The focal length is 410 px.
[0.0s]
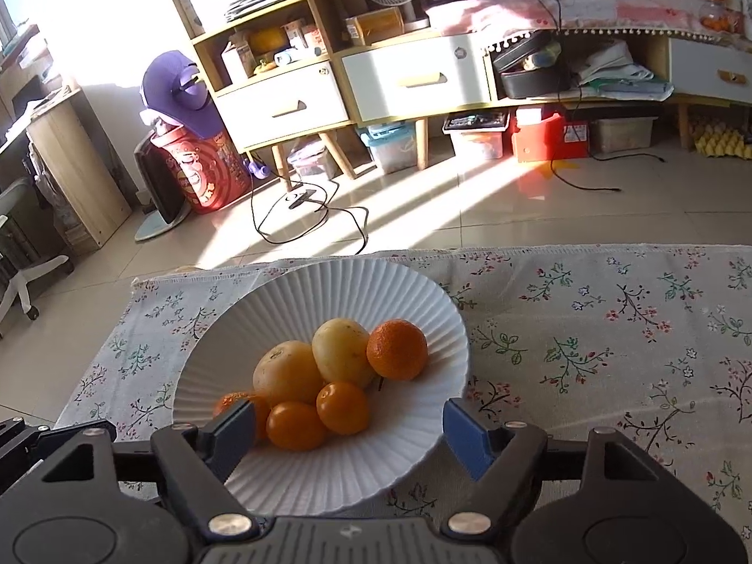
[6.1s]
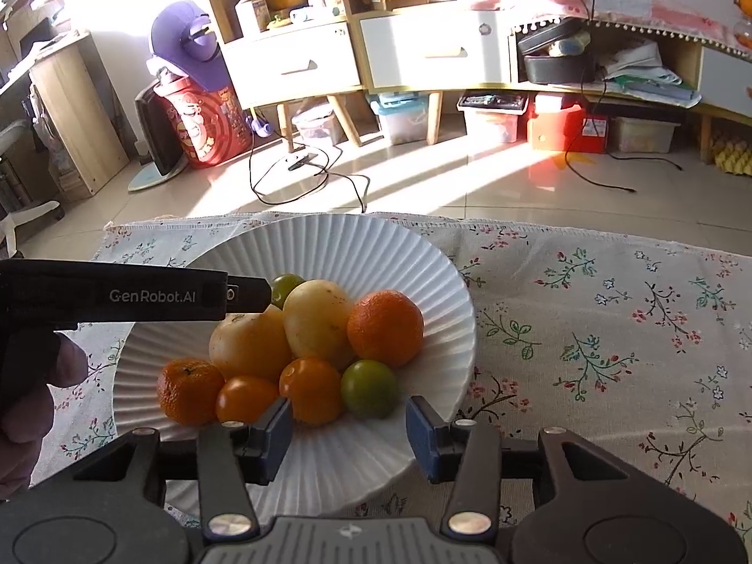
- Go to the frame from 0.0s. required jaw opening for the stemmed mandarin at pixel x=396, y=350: 38 mm
